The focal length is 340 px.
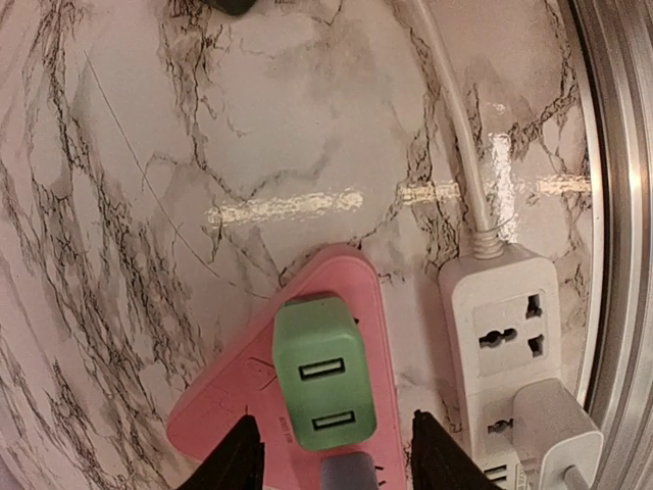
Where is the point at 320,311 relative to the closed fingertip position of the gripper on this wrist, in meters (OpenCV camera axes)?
(-0.005, -0.034, 0.015)

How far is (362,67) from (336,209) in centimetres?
7.1

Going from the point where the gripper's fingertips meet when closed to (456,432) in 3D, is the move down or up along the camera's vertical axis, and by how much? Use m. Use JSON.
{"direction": "down", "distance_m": 0.052}

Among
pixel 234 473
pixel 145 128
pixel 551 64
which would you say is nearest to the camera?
pixel 234 473

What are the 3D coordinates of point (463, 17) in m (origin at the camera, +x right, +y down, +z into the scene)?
(0.065, -0.117, 0.136)

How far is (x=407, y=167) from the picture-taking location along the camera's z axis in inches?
6.08

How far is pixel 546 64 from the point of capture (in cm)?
13.4

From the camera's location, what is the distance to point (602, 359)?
155 millimetres

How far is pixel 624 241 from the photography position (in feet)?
0.466

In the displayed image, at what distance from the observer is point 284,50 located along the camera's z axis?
0.499 ft

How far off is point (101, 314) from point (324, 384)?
0.188 metres

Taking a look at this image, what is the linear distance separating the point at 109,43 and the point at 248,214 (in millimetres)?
155

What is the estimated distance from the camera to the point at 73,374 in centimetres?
21.4

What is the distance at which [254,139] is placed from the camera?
0.162 m

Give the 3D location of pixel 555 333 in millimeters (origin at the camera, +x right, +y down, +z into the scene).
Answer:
(98, 36, 128)

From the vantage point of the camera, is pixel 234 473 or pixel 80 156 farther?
pixel 80 156

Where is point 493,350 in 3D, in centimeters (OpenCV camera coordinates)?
(6.8, 4.2, 13.3)

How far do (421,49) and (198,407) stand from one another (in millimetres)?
200

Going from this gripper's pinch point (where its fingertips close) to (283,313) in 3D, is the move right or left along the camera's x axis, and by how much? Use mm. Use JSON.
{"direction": "left", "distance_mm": 18}

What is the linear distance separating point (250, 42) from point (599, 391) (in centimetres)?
28.6

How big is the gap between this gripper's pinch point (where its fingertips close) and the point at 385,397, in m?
0.056

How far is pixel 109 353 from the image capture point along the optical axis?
20.2cm

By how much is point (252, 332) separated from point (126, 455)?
217 mm

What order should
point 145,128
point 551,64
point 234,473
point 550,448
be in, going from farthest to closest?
point 145,128
point 551,64
point 550,448
point 234,473

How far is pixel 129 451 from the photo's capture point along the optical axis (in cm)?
22.0

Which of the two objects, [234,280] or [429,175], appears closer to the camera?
[429,175]
